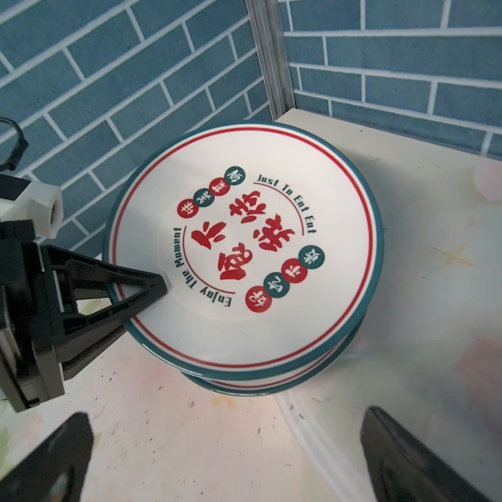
For the jaws to point directly at the top plate at pixel (247, 213), the camera frame direction is up.
Along the tool axis, the top plate at pixel (247, 213) sits beyond the tool tip by 15.7 cm.
Taken left-right from the claw, the top plate at pixel (247, 213) is located 2.3 cm to the right.
